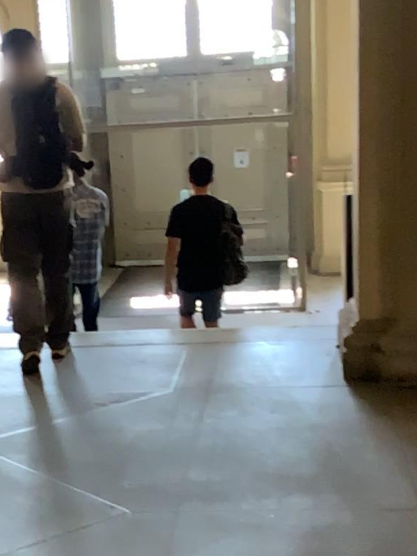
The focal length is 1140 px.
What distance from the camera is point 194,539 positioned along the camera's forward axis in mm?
3726

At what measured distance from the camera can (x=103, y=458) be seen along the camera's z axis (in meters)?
4.58

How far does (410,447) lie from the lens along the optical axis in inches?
181

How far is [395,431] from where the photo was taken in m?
4.81
